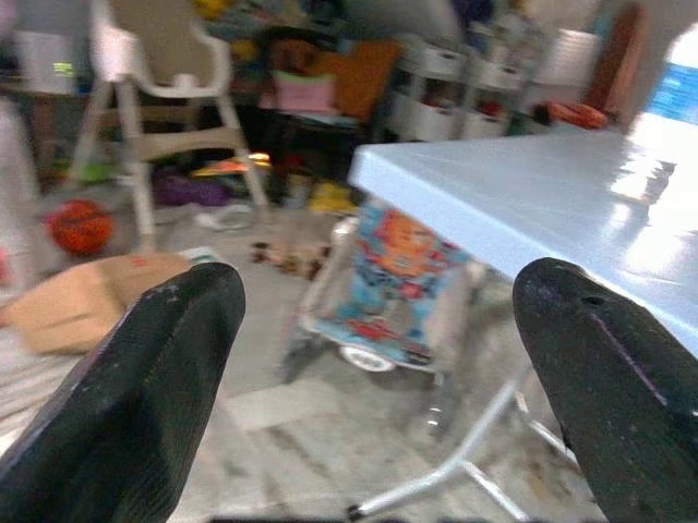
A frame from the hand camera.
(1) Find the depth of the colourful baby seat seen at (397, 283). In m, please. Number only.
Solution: 1.36
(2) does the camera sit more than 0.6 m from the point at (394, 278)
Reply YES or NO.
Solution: YES
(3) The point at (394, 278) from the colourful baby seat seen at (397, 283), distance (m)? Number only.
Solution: 0.02
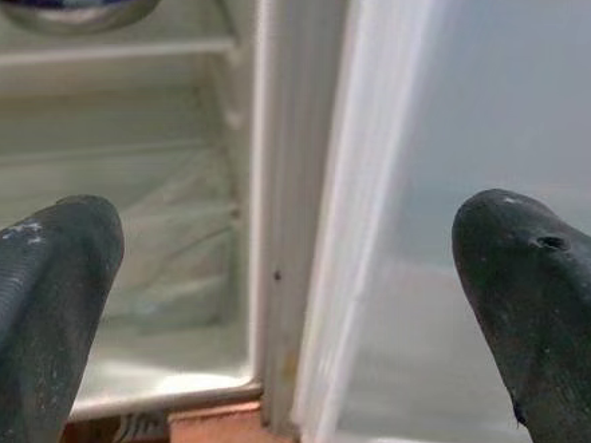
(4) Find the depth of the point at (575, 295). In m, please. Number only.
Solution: 0.07
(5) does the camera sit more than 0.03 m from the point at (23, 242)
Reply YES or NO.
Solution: YES
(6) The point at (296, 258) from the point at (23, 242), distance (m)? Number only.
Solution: 0.39
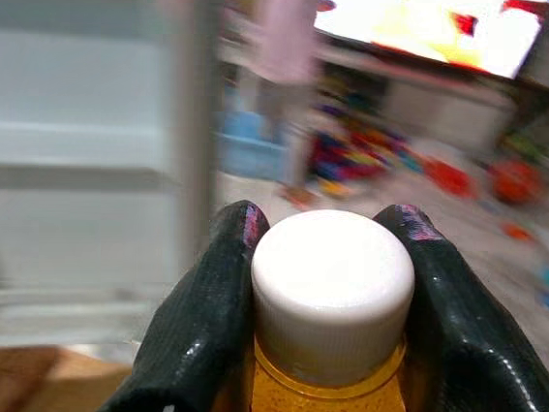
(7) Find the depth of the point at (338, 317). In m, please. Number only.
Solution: 0.06
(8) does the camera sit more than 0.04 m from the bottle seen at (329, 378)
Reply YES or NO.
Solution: YES
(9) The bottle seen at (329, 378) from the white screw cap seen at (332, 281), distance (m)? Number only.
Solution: 0.02
